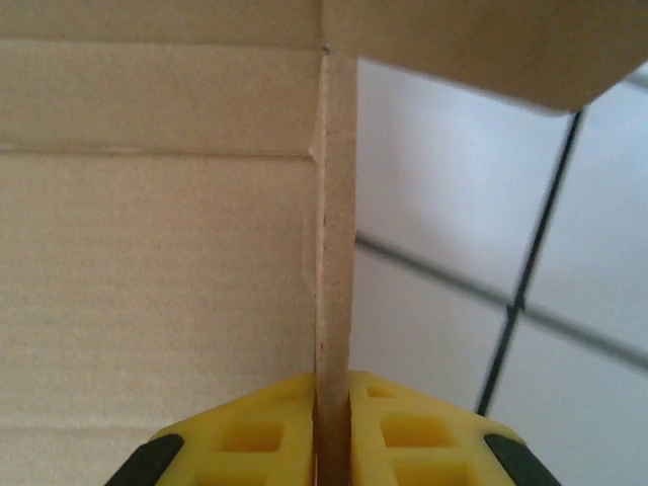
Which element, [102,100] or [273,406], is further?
[102,100]

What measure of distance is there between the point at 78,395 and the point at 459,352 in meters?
0.12

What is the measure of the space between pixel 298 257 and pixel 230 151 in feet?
0.14

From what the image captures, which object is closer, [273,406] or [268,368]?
[273,406]

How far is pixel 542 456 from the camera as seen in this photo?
4.82 inches

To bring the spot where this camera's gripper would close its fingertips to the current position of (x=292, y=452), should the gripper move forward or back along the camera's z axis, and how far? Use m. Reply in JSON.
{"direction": "back", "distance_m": 0.034}

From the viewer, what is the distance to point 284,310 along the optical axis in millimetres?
128

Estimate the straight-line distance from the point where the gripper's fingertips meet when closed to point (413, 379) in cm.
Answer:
4.3

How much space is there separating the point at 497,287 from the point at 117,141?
0.454 ft

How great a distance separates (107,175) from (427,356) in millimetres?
122

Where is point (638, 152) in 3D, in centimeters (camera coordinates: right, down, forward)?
(11.4, -3.4, 14.4)

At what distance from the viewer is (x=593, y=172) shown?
14.2 cm

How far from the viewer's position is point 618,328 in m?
0.13

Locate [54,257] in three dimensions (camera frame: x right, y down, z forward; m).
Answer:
(-0.088, 0.003, 0.129)

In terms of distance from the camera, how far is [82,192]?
134 mm

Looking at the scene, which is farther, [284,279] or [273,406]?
[284,279]

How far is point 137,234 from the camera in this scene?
131 millimetres

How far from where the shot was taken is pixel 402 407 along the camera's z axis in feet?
0.24

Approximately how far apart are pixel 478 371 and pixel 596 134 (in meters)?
0.10

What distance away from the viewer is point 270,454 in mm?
59

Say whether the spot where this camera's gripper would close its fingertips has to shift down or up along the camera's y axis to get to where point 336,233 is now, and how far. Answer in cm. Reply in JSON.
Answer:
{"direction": "up", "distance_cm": 3.7}

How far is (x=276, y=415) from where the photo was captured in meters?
0.07

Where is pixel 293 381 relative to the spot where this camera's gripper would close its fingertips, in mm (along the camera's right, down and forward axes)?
(-9, -6, -8)

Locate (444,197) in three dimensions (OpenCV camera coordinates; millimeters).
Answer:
(42, -17, 139)

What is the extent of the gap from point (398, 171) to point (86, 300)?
0.11 metres
